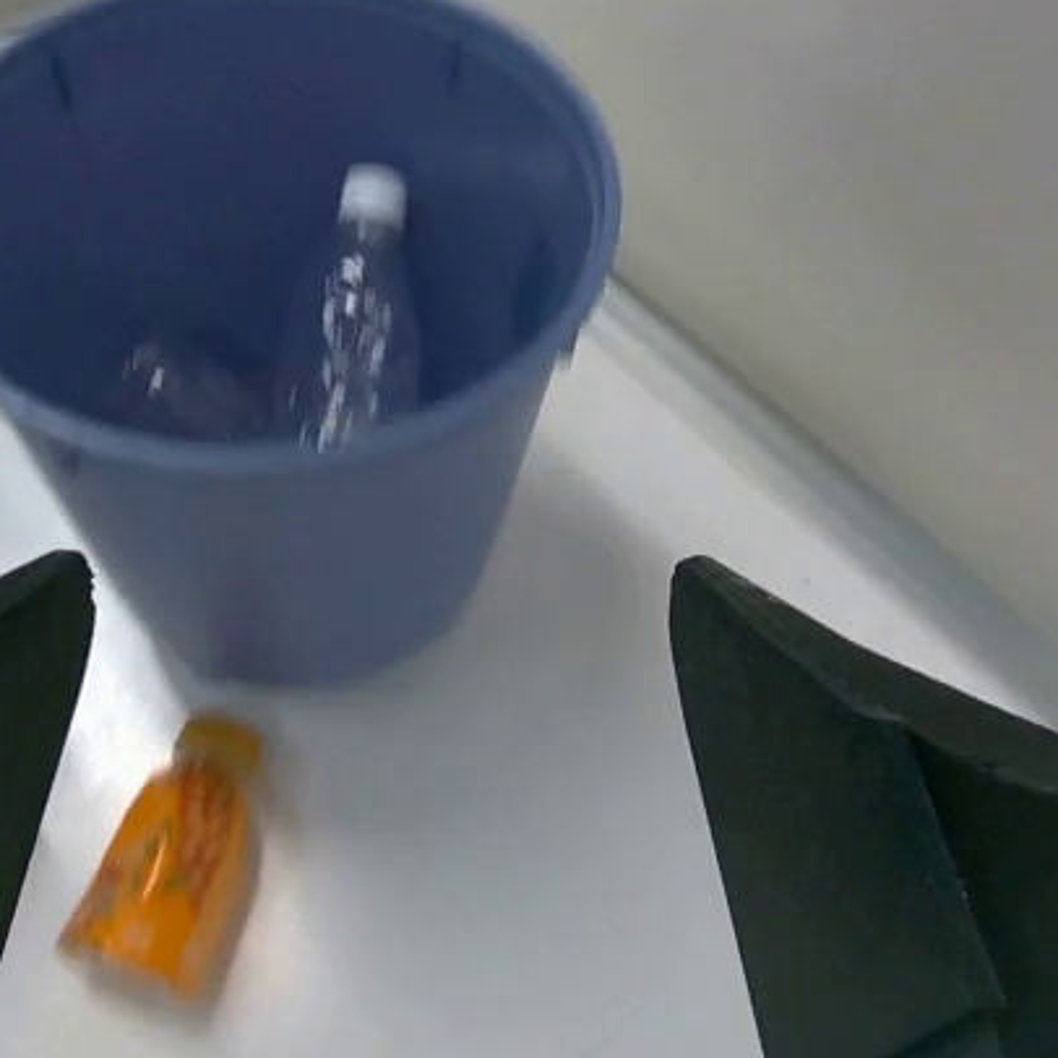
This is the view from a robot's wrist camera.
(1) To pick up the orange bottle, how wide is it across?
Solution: 64 millimeters
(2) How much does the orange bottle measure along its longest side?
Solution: 114 millimeters
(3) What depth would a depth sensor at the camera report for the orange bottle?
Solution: 412 millimeters
